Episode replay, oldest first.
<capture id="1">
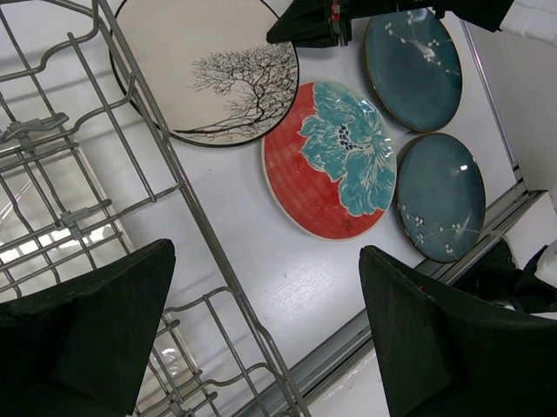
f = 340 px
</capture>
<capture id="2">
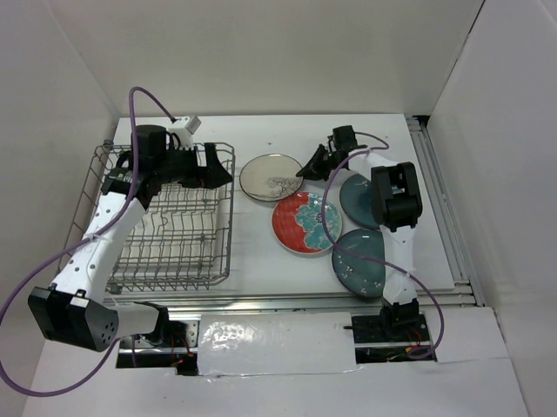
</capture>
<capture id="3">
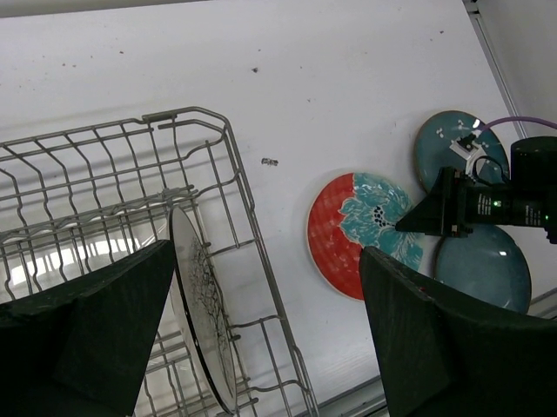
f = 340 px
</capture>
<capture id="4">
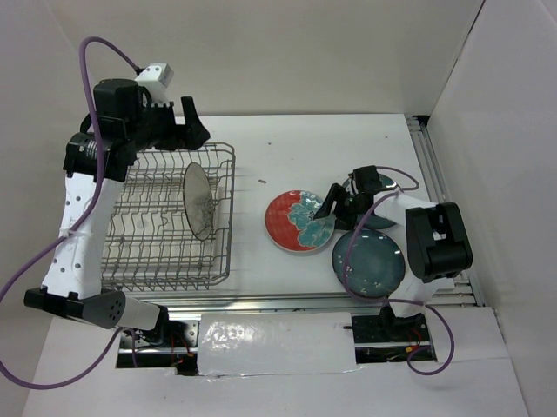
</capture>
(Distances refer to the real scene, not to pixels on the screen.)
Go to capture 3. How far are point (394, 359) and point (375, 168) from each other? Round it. Just about 55 centimetres.
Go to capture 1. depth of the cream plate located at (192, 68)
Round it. That's 40 centimetres.
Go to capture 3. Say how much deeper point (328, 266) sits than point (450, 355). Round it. Looks like 47 centimetres.
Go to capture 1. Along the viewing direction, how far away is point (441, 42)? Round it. I'd say 58 centimetres.
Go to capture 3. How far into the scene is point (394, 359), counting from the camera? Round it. Depth: 10 centimetres.
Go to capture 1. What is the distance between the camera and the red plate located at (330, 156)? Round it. That's 47 centimetres.
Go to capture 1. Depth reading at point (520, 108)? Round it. Roughly 69 centimetres from the viewpoint.
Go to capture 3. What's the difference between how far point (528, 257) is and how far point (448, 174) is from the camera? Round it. Point (528, 257) sits 17 centimetres further back.
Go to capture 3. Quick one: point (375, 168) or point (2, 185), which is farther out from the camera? It's point (375, 168).
